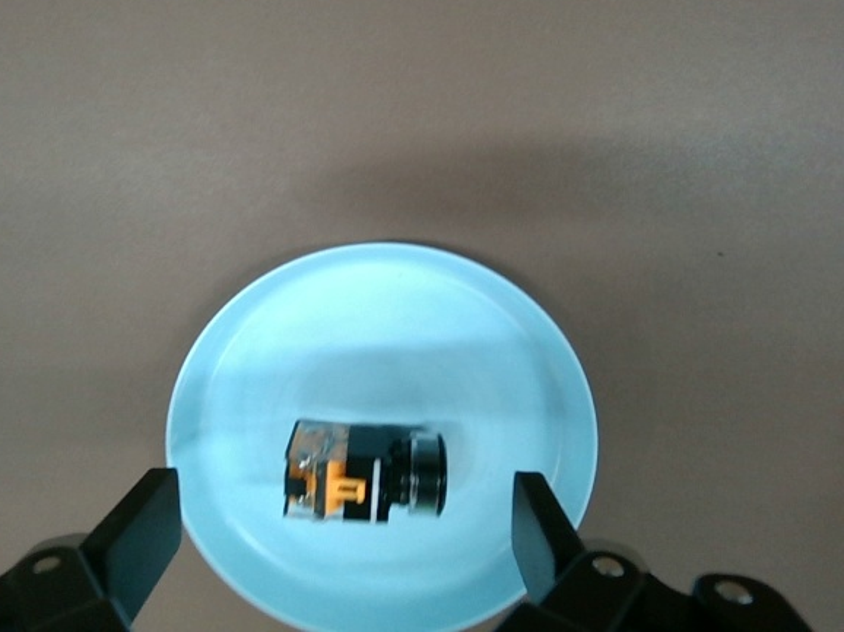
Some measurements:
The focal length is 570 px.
Question: What is the current distance between the fingertips and the blue plate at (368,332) (inches)? Roughly is fine.
Answer: 4

